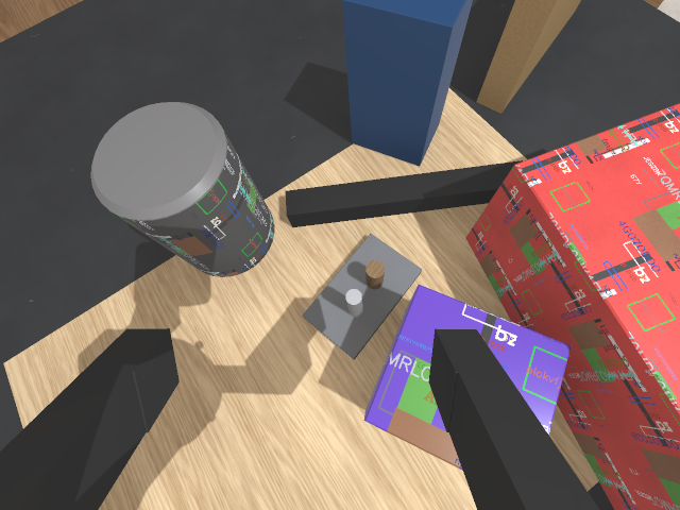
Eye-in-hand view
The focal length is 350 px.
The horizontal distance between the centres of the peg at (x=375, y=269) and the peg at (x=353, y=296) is 2.5 cm.
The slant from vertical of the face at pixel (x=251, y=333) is 90°.
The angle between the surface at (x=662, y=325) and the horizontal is 0°.
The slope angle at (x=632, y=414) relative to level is 90°.
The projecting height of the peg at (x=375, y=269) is 2.9 cm.
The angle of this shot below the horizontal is 70°.
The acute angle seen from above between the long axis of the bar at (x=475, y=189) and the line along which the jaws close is 6°.
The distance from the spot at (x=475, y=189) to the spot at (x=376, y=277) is 10.5 cm.
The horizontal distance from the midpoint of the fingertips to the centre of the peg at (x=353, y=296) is 4.2 cm.
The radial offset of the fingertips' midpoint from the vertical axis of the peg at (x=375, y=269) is 6.6 cm.
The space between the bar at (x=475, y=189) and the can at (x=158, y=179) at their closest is 1.4 cm.
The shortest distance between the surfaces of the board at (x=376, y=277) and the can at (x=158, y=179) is 5.5 cm.
